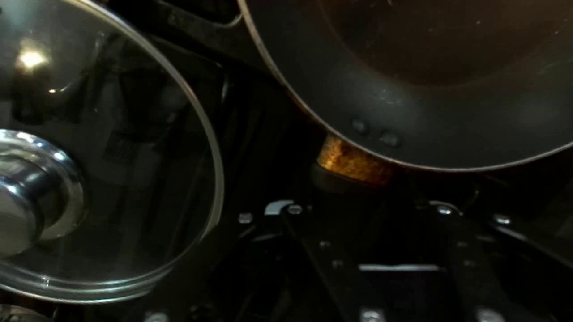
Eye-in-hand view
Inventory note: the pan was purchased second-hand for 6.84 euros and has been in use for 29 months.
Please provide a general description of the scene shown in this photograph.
The photograph is a dim view from above of cookware resting on a dark surface. A round transparent cover with a shiny knob is on the left, and part of a dark pan is at the upper right. Dark mechanical parts with metal fasteners, apparently belonging to the gripper, are visible along the bottom edge.

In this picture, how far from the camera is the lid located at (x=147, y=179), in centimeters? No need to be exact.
20 cm

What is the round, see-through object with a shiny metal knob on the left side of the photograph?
It is a glass lid for a piece of cookware.

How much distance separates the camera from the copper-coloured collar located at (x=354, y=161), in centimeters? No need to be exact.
14 cm

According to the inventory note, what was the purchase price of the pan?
6.84 euros

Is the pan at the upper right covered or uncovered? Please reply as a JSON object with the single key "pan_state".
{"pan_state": "uncovered"}

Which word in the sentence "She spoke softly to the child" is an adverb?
The adverb in that sentence is "softly".

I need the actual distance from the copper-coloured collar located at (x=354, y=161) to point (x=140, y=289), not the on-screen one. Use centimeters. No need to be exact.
17 cm

